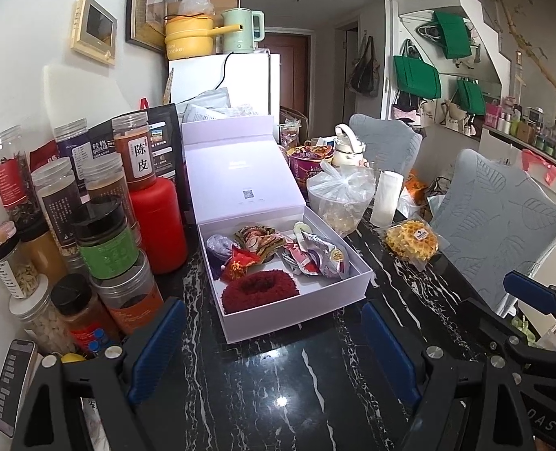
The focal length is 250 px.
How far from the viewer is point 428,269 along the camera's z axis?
43.1cm

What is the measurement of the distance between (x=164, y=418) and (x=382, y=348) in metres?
0.267

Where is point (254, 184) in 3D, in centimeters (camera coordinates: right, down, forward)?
(-4.8, -8.4, 51.4)

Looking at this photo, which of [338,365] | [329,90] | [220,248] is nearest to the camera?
[338,365]

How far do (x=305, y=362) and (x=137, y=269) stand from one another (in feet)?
0.777

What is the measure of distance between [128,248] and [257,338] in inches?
7.93

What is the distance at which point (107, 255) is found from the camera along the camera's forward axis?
22.4 cm

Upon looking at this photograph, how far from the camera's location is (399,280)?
1.335ft

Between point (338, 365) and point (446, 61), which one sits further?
point (446, 61)

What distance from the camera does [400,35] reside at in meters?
1.472

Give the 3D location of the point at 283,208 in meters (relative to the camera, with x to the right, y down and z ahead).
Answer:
(0.012, -0.035, 0.501)

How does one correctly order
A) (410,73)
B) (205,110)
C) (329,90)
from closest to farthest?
(205,110) → (410,73) → (329,90)

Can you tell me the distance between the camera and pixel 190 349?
0.949 ft

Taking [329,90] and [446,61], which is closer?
[446,61]

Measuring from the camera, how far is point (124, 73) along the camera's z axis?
59.0cm

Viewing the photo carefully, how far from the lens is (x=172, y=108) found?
43.2 centimetres

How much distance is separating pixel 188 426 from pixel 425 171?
2.639 metres

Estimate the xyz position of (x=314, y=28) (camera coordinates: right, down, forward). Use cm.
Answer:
(57.0, -300.0, 291.3)

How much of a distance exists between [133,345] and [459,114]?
2.832 meters

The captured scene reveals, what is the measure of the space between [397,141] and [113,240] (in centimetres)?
90.0

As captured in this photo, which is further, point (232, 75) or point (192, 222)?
point (232, 75)

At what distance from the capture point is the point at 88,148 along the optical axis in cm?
28.9

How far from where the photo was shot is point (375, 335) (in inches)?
3.79
